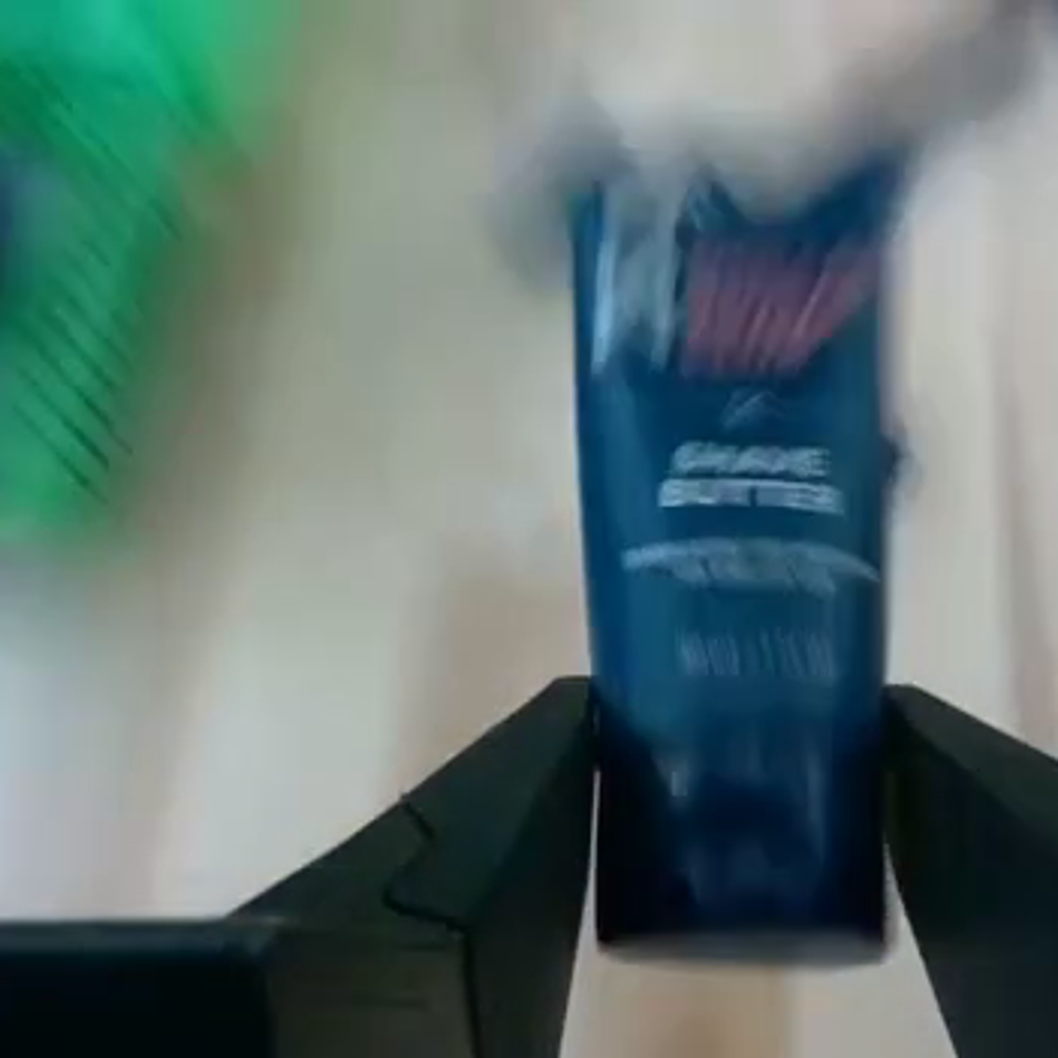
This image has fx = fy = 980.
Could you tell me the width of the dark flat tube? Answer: 1.2 inches
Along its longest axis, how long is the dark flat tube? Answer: 2.9 inches
